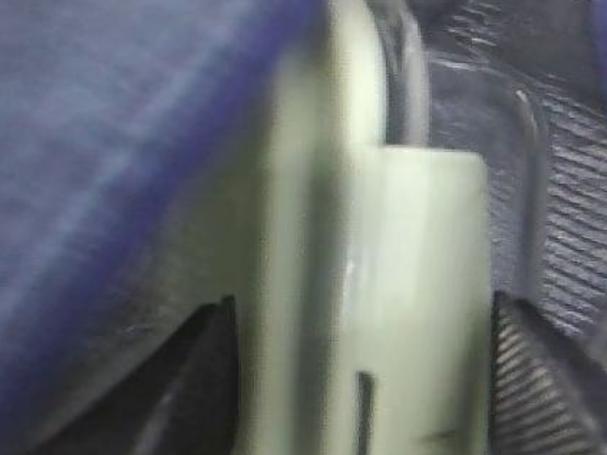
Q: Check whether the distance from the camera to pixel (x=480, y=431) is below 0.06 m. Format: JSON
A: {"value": false}
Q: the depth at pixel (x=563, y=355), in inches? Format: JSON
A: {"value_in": 3.7}
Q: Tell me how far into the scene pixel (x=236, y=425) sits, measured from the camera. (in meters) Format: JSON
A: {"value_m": 0.119}
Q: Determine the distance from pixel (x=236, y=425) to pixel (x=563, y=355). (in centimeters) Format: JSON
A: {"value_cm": 5.5}
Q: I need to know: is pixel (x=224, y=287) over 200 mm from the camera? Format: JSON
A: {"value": false}
